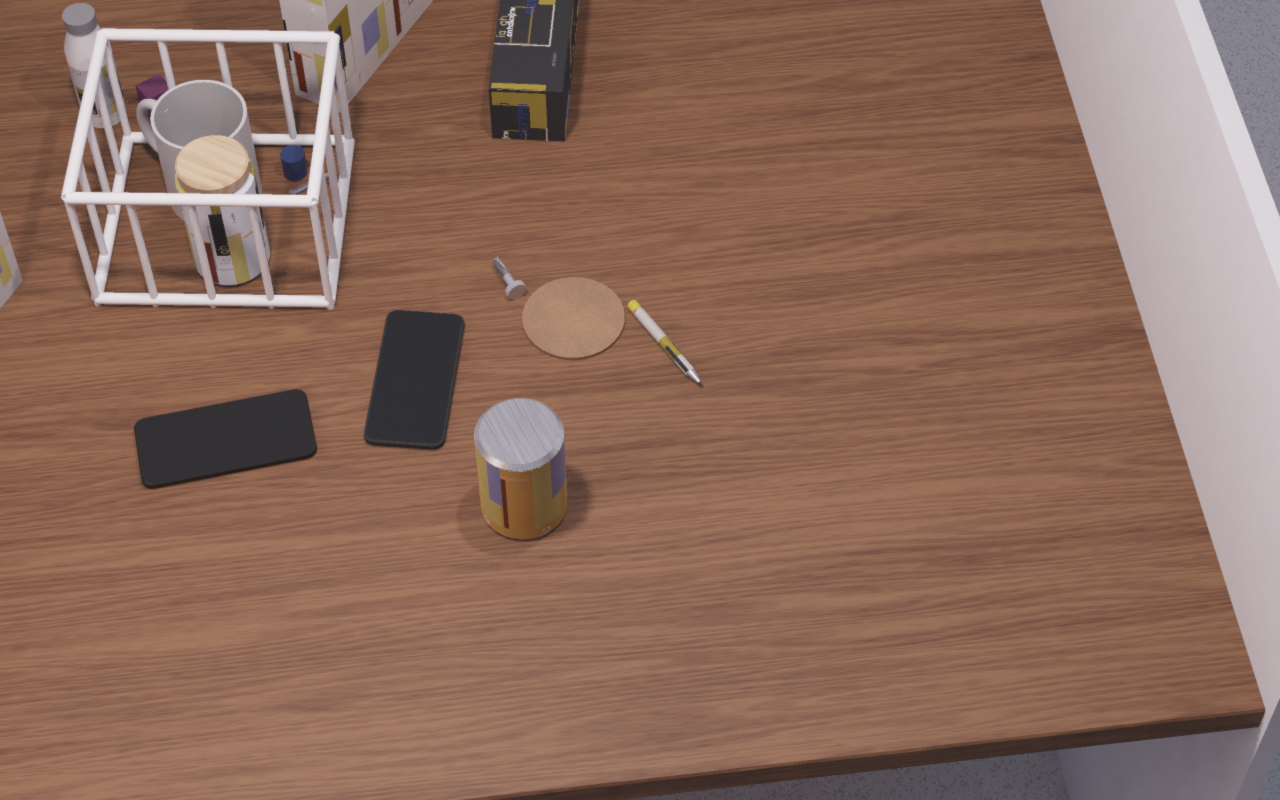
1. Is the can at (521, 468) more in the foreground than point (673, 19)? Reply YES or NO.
YES
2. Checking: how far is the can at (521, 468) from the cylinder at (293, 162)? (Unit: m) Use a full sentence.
The 3D distance between the can at (521, 468) and the cylinder at (293, 162) comes to 0.47 metres.
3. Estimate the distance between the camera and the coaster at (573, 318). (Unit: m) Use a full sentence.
The image puts the coaster at (573, 318) at a depth of 2.17 metres.
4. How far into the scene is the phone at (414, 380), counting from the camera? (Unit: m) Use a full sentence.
The phone at (414, 380) lies at roughly 2.12 metres from the camera.
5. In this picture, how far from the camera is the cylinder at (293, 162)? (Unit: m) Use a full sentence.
The range from the camera to the cylinder at (293, 162) is 2.25 metres.
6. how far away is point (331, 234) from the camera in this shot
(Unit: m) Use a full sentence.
The range from the camera to point (331, 234) is 2.17 metres.
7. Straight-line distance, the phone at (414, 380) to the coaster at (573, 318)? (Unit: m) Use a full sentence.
From the phone at (414, 380) to the coaster at (573, 318) it is 0.16 metres.
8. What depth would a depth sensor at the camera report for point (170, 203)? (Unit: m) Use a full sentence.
Seen from the camera, point (170, 203) lies at a depth of 2.06 metres.
